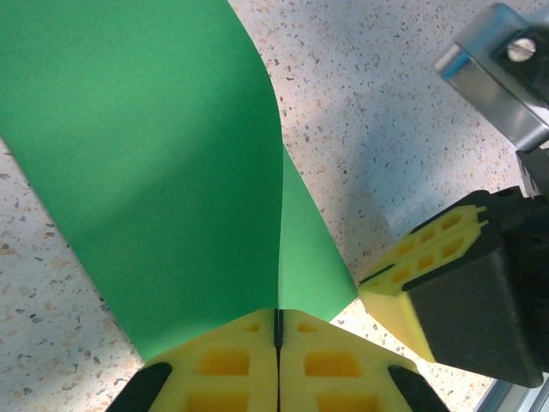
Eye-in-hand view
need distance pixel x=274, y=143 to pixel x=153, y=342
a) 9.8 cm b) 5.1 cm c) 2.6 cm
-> a) 9.8 cm
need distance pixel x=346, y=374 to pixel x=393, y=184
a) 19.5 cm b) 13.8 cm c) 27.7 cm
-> b) 13.8 cm
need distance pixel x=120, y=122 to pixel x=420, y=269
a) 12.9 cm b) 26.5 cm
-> a) 12.9 cm
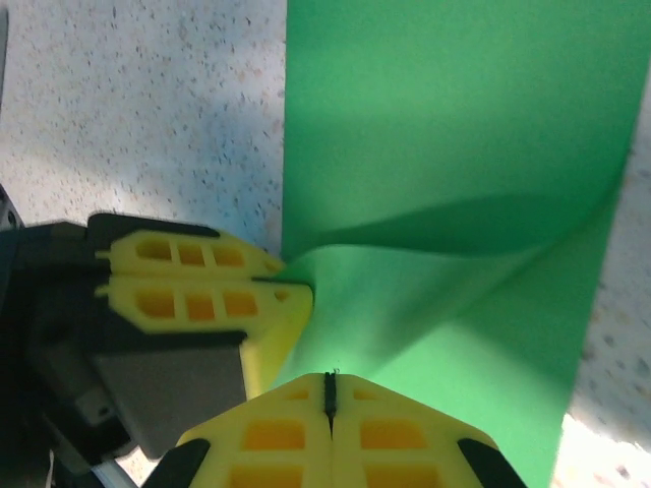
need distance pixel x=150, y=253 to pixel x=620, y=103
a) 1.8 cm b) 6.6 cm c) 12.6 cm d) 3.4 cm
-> c) 12.6 cm
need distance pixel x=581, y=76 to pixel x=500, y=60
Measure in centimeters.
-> 1.8 cm
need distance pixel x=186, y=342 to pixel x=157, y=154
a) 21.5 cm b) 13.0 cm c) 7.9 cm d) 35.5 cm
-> b) 13.0 cm
